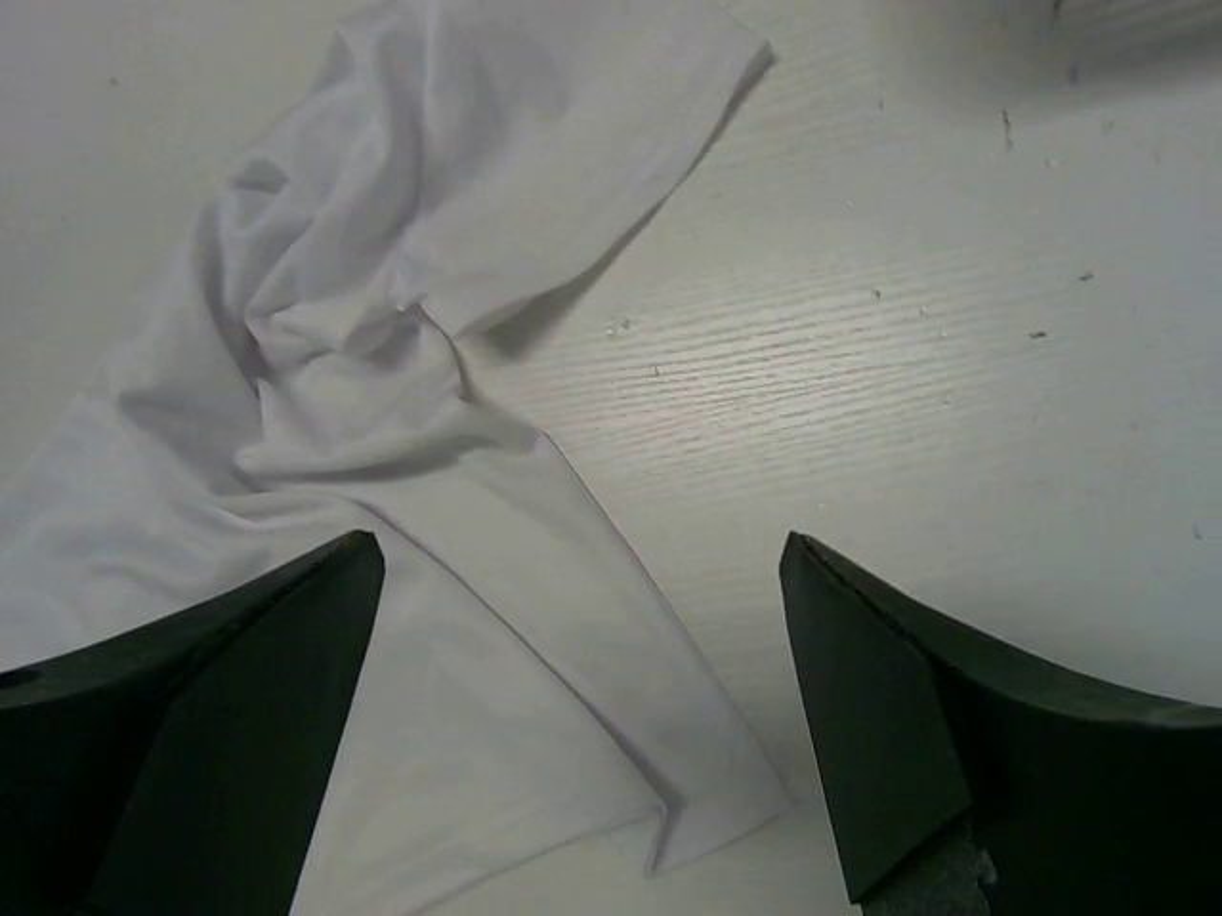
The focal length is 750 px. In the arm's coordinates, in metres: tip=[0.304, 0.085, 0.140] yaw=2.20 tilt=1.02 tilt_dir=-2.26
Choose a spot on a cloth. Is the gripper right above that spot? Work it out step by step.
Cloth: pixel (281, 405)
Where the gripper would land: (723, 546)
Offset right in the picture ~ -0.198 m
Offset up in the picture ~ 0.060 m
Picture right, in the arm's axes = (cos(yaw), sin(yaw)) = (cos(2.20), sin(2.20)) = (-0.589, 0.808)
Picture up, in the arm's axes = (-sin(yaw), cos(yaw)) = (-0.808, -0.589)
Move = offset right * picture right + offset up * picture up = -0.198 * (-0.589, 0.808) + 0.060 * (-0.808, -0.589) = (0.068, -0.195) m
Goal = tip + move = (0.304, 0.085) + (0.068, -0.195) = (0.372, -0.110) m
Distance to move = sqrt(0.068**2 + (-0.195)**2) = 0.207 m
Lined up (within 0.02 m)? 0.207 >= 0.02, so no
